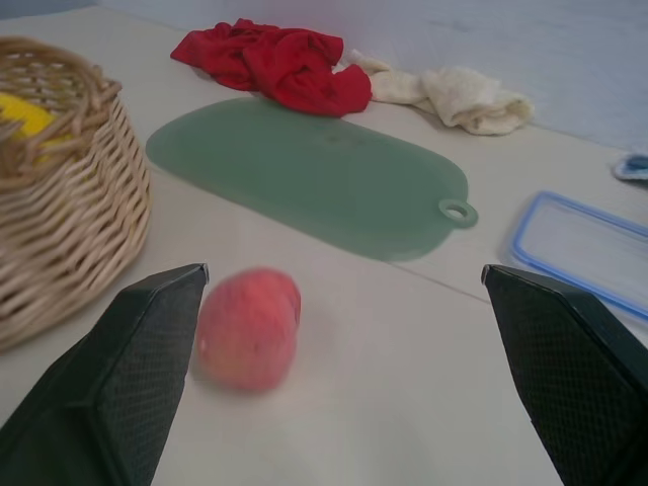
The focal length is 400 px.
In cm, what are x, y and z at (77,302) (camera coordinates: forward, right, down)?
(21.3, -12.9, 3.3)

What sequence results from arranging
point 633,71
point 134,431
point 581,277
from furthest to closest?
point 633,71, point 581,277, point 134,431

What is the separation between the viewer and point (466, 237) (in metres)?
0.34

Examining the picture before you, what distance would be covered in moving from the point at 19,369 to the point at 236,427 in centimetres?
11.8

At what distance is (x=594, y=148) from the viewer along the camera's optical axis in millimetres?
533

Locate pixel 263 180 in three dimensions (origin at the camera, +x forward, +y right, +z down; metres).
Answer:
(0.383, -0.052, -0.058)

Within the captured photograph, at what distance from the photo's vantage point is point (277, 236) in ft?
1.07

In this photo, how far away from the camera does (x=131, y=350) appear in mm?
63

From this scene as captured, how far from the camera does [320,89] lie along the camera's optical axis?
52.1 centimetres

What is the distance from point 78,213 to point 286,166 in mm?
232

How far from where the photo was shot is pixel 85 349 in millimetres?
61

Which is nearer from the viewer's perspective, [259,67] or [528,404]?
[528,404]

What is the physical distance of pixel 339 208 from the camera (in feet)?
1.19

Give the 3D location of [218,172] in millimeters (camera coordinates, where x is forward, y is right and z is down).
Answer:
(382, -95, -66)

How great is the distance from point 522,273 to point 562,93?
562 mm

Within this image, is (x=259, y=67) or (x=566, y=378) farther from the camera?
(x=259, y=67)

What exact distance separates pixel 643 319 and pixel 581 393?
0.29 m

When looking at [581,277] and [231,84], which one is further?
[231,84]

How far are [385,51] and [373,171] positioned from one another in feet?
0.92

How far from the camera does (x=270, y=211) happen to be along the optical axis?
0.35 metres

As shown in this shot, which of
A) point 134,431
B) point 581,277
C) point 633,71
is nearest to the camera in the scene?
point 134,431

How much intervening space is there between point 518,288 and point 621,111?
1.907ft

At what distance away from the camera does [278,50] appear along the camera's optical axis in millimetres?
523
